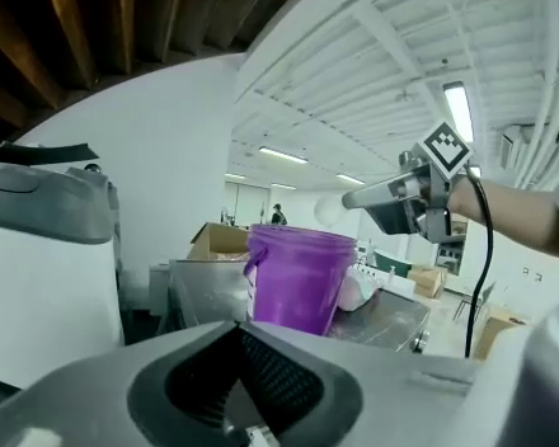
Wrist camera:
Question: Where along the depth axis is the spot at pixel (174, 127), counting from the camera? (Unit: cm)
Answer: Approximately 123.7 cm.

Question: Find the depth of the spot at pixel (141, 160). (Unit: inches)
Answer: Depth: 43.8 in.

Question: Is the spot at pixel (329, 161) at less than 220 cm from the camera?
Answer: No

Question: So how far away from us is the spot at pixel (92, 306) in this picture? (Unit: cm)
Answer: Close to 18.2 cm.

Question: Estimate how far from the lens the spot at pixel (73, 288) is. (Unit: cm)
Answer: 15.3 cm.

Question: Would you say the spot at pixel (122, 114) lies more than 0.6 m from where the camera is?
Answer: Yes

